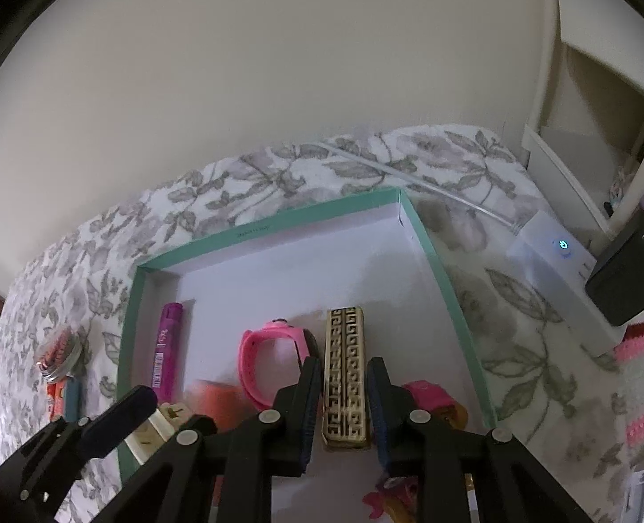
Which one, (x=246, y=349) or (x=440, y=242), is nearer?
(x=246, y=349)

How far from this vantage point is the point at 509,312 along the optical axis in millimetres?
148

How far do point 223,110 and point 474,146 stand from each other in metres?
0.297

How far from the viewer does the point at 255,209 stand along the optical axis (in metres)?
0.248

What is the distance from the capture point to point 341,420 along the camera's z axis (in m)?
0.099

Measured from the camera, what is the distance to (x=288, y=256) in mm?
203

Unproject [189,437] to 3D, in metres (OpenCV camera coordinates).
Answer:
(-0.041, 0.050, 0.062)

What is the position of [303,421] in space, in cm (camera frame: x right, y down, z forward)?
(-0.6, 4.9, 7.4)

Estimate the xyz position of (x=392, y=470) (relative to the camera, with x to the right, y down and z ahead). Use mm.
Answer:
(19, 59, 59)

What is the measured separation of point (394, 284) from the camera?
0.571ft

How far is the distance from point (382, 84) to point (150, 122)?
295mm

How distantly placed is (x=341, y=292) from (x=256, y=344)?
0.211 ft

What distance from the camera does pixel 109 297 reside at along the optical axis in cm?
23.2

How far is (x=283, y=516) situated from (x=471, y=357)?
13.8cm

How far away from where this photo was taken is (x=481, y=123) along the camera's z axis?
289 mm

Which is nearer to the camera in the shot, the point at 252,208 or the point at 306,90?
the point at 252,208

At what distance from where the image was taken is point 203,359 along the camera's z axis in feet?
0.552

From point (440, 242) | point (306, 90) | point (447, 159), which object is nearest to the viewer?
point (440, 242)

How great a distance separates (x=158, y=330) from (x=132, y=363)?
0.113ft

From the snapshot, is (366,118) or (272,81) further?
(366,118)

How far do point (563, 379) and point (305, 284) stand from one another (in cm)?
19.2

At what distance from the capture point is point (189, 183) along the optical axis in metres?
0.312

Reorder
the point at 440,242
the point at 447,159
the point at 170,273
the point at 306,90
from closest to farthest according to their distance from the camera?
1. the point at 440,242
2. the point at 170,273
3. the point at 447,159
4. the point at 306,90
